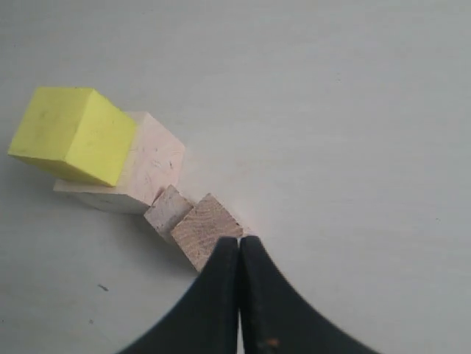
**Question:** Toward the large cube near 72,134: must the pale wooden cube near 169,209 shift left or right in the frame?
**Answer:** left

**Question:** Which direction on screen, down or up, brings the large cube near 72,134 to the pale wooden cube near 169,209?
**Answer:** down

